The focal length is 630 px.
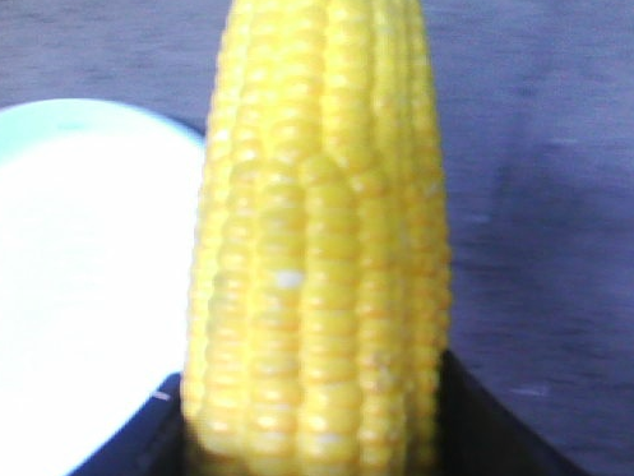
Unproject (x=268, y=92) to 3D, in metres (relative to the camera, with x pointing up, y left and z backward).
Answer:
(0.022, 0.008, -0.097)

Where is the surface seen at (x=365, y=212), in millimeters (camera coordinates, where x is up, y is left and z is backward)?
(4, -7, -92)

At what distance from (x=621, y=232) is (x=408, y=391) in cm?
15.1

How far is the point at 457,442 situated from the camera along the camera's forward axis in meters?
0.096

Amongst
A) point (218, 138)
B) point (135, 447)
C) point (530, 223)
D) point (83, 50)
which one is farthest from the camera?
point (83, 50)

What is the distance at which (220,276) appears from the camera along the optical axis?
9.2cm

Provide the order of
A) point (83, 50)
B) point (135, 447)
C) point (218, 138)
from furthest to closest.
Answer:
point (83, 50) > point (218, 138) > point (135, 447)

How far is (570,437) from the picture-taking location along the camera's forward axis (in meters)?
0.203

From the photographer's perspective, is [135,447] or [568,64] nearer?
[135,447]

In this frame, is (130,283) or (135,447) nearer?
(135,447)

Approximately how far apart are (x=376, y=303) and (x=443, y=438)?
0.027m

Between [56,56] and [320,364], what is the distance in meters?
0.234

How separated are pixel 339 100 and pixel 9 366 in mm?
202

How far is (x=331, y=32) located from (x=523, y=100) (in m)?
0.149

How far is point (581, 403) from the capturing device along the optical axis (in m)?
0.205

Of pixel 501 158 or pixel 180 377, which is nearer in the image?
pixel 180 377

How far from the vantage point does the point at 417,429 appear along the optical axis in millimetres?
95

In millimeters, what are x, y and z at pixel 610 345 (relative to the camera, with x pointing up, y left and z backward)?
(-35, -95, -207)

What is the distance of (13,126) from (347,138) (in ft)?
0.655

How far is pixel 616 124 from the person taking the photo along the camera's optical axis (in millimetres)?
221

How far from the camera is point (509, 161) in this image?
22.5 centimetres

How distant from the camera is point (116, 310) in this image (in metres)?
0.237

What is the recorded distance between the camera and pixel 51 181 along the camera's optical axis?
0.826ft
